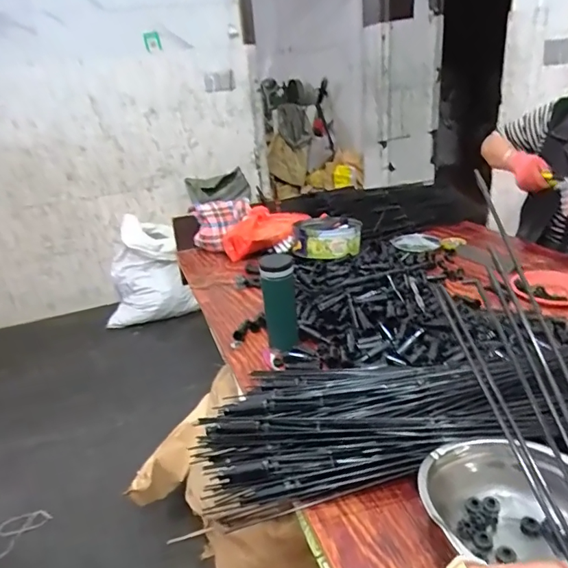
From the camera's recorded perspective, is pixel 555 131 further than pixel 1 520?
No

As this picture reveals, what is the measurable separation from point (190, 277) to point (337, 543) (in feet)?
3.024

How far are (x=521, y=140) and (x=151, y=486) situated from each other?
5.385ft

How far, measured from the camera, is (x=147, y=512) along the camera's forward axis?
1.542 metres

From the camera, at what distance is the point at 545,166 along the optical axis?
139.3 cm

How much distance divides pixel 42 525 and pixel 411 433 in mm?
1530

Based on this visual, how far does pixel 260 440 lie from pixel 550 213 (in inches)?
52.86

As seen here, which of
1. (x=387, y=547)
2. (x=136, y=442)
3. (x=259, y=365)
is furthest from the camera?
(x=136, y=442)

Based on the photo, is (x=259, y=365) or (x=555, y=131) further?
(x=555, y=131)

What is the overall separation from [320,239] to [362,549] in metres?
0.821

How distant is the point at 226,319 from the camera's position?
1.066 metres

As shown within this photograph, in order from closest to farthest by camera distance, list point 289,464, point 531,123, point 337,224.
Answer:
1. point 289,464
2. point 337,224
3. point 531,123

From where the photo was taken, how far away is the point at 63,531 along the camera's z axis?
1558 millimetres

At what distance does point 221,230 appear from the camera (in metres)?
1.462

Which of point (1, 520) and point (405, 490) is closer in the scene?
point (405, 490)

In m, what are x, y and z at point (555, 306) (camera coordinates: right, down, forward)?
(0.570, 0.047, 0.962)

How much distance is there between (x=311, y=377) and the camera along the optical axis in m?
0.765

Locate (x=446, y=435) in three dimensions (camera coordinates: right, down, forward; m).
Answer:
(0.207, 0.193, 0.582)

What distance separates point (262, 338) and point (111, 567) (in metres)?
1.007

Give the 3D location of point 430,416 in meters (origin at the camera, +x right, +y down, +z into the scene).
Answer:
(0.193, 0.174, 0.605)

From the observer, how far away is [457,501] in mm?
547

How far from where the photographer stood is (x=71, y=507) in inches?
64.73

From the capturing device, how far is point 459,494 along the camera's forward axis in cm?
54.9
